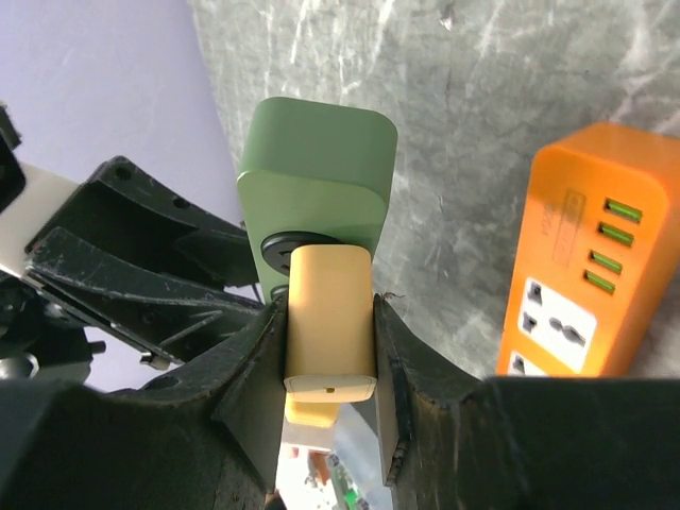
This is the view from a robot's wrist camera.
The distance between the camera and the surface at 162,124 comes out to 26.2 in.
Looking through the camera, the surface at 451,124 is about 9.1 in away.
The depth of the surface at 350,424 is 28.6 in.
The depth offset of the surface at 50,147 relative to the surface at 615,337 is 17.5 in.
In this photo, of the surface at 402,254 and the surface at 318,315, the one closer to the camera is the surface at 318,315.
